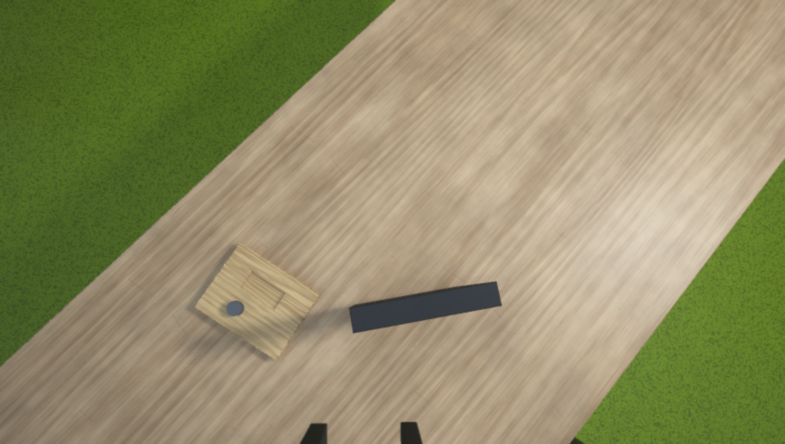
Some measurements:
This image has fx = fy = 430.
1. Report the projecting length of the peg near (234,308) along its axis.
Approximately 1.0 centimeters
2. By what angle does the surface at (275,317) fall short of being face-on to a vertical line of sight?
Approximately 0°
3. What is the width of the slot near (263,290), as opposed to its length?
Approximately 2.2 centimeters
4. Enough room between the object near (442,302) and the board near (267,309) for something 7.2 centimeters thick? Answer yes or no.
No
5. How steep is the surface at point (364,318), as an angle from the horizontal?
Approximately 0°
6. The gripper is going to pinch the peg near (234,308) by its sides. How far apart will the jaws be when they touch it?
Approximately 1.6 centimeters
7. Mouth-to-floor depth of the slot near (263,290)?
Approximately 0.4 centimeters
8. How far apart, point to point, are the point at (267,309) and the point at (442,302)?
Approximately 22.6 centimeters
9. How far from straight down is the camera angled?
Approximately 11°
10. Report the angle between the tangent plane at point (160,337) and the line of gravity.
Approximately 90°
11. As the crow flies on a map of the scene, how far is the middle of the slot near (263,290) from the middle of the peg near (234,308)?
Approximately 3.4 centimeters
